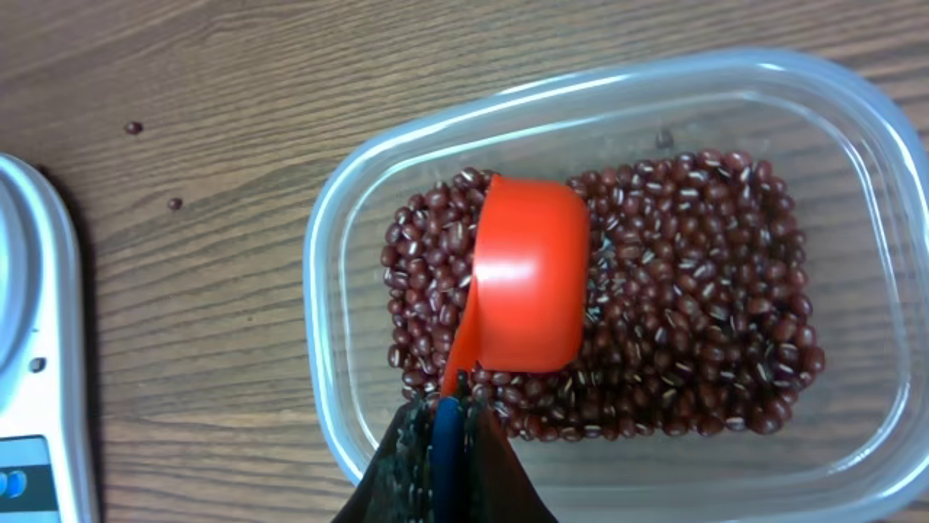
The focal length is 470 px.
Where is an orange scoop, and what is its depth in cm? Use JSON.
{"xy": [520, 331], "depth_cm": 13.0}
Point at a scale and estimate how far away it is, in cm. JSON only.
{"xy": [47, 465], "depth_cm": 23.4}
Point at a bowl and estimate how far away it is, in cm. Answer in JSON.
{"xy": [775, 103], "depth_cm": 17.2}
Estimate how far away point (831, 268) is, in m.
0.167
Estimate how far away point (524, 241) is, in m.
0.130
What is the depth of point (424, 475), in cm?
6.7
